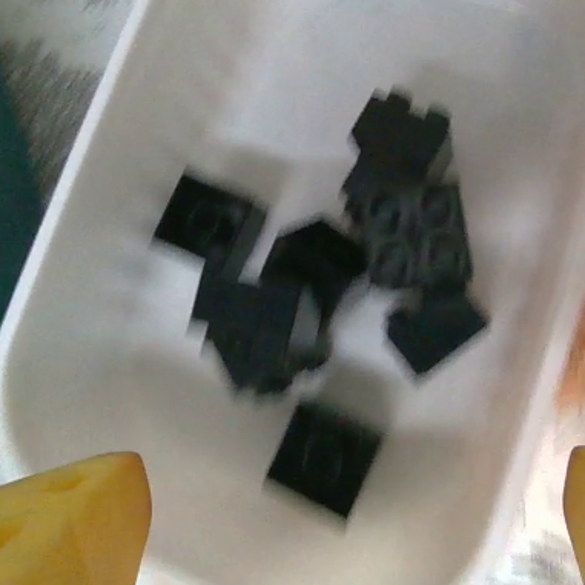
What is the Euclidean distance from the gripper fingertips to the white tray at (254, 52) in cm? Something like 20.5 centimetres.
